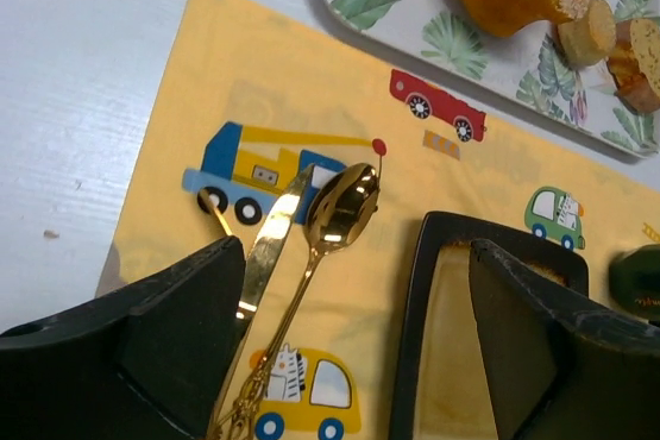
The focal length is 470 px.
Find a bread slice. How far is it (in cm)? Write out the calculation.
Pixel: (640, 66)
Opposite edges: (626, 22), (655, 110)
Apparent size = √((655 − 626)² + (110 − 22)²) = 93 px
Actual size ≈ 10.4 cm
Depth = focal length × actual size ÷ apparent size = 470 × 10.4 ÷ 93 = 52.6 cm
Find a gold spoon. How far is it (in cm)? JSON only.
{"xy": [341, 208], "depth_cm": 30.5}
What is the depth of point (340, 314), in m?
0.322
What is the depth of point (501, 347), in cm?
11.1
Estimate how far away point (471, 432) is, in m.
0.356
